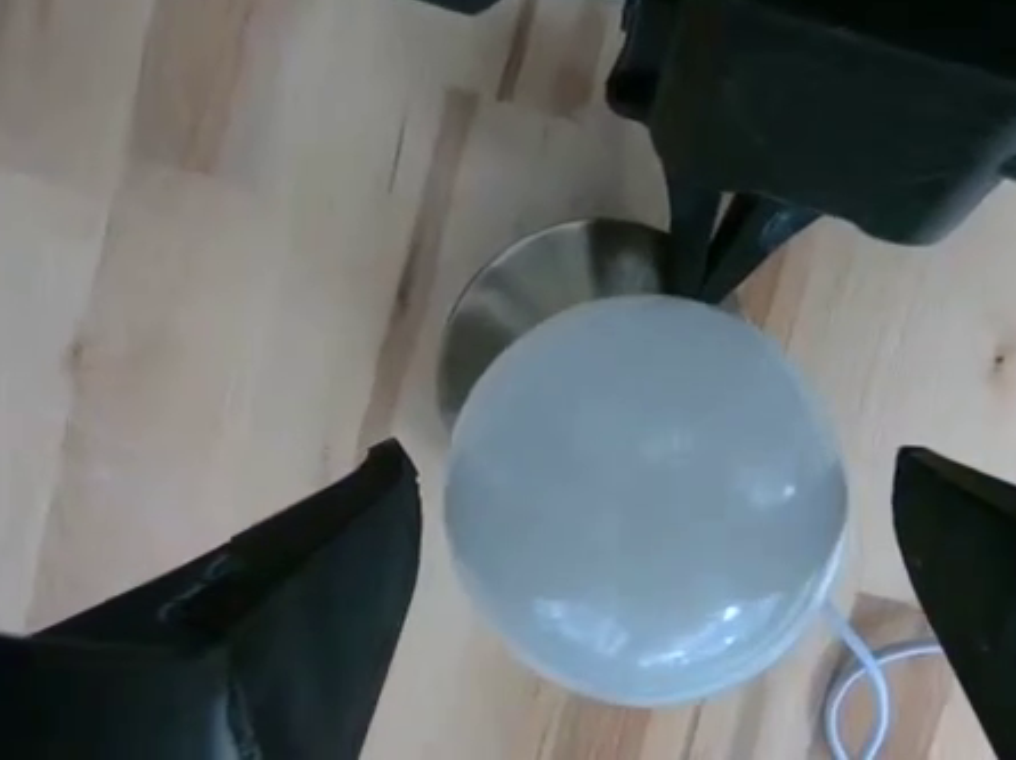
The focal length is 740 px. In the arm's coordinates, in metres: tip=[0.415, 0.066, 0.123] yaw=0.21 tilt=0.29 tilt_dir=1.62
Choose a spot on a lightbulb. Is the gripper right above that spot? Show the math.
Lightbulb: at (644, 505)
Going straight down, the gripper lands at: (661, 480)
Gap right in the picture ≈ -0.004 m
Gap up in the picture ≈ 0.000 m
Picture right, in the arm's axes = (cos(yaw), sin(yaw)) = (cos(0.21), sin(0.21)) = (0.978, 0.208)
Picture up, in the arm's axes = (-sin(yaw), cos(yaw)) = (-0.208, 0.978)
Move = gap right * picture right + gap up * picture up = -0.004 * (0.978, 0.208) + 0.000 * (-0.208, 0.978) = (-0.004, -0.001) m
Target = tip + move = (0.415, 0.066) + (-0.004, -0.001) = (0.411, 0.065) m
Distance to move = sqrt((-0.004)^2 + (-0.001)^2) = 0.004 m
Lined up (within 0.02 m)? 0.004 < 0.02, so yes
